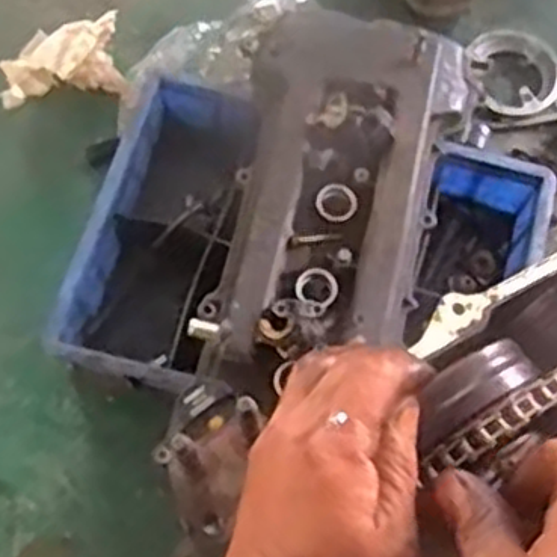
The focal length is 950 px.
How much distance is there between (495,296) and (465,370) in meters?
0.08

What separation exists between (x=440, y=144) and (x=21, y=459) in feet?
1.68

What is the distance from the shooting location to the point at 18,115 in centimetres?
107.4

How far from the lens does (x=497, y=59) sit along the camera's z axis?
42.89 inches

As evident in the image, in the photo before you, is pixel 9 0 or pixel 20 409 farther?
pixel 9 0

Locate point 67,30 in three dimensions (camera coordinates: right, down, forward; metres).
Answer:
(-0.235, -0.277, 1.069)

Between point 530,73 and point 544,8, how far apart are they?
0.286 feet

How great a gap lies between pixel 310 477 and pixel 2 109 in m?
0.84

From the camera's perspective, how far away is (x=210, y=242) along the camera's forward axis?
92.5 cm

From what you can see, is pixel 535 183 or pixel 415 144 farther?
pixel 535 183

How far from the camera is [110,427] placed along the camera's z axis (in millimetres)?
950

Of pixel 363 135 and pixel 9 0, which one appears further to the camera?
pixel 9 0

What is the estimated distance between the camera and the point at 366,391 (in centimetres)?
34.8

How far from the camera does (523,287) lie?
0.45 m

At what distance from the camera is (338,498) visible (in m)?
0.33

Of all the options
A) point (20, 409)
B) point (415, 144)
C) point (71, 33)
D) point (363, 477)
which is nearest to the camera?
point (363, 477)

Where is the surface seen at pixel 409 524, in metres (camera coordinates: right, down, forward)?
(0.047, 0.088, 0.339)

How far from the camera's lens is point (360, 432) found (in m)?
0.34

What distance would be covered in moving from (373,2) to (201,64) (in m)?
0.25

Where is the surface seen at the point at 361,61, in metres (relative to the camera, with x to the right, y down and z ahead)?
(0.081, -0.211, 0.914)

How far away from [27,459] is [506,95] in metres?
0.65

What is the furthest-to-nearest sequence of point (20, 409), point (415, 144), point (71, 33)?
point (71, 33) > point (20, 409) > point (415, 144)

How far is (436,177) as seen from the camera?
0.94m
